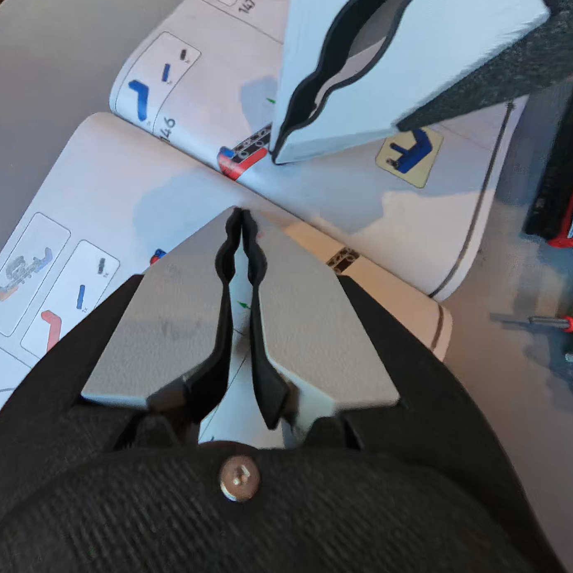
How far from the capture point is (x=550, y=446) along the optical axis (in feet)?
0.62

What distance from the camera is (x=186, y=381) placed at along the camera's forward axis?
0.224ft

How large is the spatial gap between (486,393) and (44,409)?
0.629 ft

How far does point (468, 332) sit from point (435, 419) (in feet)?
0.44

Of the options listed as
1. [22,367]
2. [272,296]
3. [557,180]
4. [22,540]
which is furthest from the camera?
[557,180]

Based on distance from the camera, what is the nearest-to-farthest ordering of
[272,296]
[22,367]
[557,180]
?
[272,296]
[22,367]
[557,180]

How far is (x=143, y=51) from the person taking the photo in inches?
6.24

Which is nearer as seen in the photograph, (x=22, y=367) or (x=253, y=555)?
(x=253, y=555)

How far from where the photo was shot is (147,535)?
47 millimetres

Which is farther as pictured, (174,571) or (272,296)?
(272,296)

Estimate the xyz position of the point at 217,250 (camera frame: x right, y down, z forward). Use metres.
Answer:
(-0.022, -0.012, 0.103)

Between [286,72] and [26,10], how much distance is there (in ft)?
0.58

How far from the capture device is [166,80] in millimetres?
159

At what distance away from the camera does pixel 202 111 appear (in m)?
0.16

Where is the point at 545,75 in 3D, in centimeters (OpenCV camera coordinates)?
(5.8, -4.8, 7.8)

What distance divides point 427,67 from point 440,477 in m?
0.10

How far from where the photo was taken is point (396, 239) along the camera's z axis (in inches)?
6.57

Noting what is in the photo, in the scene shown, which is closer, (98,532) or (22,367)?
(98,532)

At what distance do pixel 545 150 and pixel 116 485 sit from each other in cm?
25.0

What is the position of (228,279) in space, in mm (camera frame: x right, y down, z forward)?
(-20, -3, 109)

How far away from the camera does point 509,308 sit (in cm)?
19.2

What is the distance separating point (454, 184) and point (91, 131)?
7.44 inches

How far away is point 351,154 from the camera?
0.17m
